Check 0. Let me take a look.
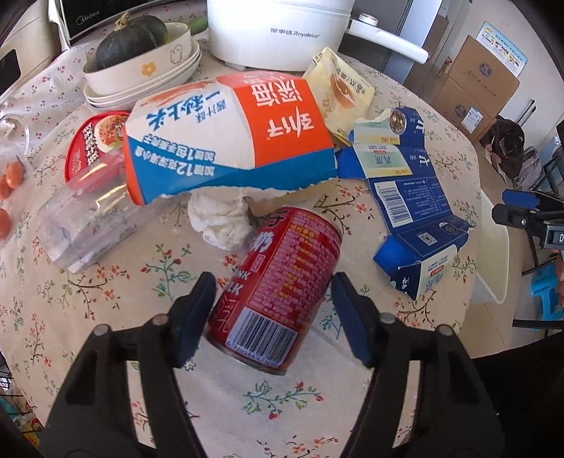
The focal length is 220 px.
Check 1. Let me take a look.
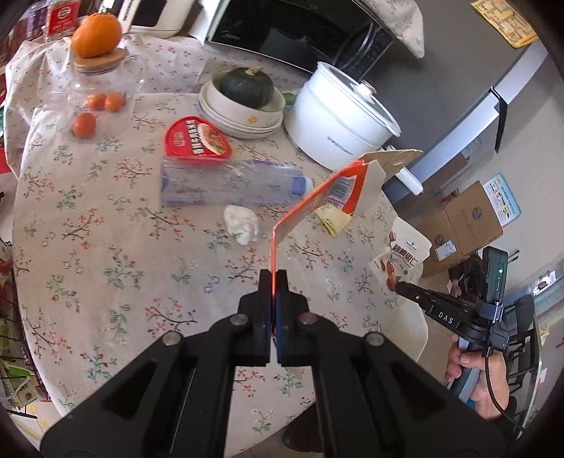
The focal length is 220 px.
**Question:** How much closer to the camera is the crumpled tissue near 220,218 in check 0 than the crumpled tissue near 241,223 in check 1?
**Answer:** 12.9 cm

